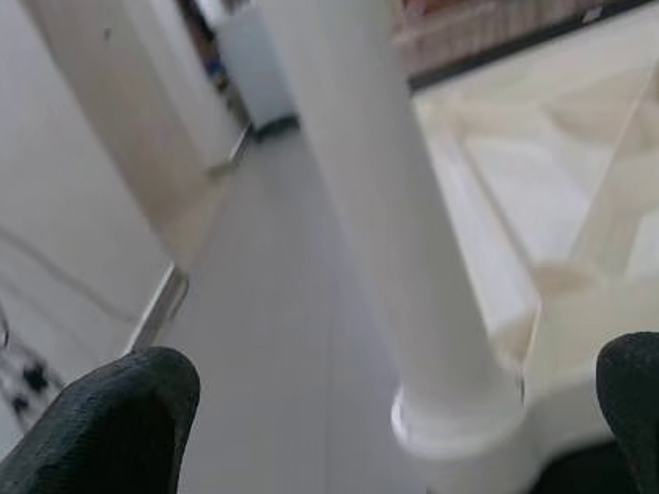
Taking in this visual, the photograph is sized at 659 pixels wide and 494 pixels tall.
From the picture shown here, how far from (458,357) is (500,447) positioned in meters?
0.041

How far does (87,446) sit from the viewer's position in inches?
2.78

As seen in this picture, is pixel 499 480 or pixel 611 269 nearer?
pixel 499 480

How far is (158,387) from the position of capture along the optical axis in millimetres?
87

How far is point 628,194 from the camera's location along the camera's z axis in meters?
0.359

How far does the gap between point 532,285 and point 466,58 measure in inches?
24.45

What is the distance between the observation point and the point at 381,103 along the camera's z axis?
0.157m

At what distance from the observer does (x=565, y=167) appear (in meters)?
0.425

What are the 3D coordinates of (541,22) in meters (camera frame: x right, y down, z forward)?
(0.382, -0.401, 1.158)

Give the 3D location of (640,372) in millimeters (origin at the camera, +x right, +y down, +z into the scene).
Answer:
(44, 18, 87)

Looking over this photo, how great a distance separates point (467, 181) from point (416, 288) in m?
0.280

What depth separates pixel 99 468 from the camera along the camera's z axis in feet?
0.232

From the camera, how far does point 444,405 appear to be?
0.650 ft

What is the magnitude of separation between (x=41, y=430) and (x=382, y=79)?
0.365 feet

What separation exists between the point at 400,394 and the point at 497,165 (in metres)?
0.315

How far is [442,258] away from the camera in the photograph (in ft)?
0.576

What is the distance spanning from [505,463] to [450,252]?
0.081 metres

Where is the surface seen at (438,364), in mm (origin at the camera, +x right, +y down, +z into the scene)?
(32, 35, 188)

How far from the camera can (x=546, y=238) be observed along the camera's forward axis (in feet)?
1.179
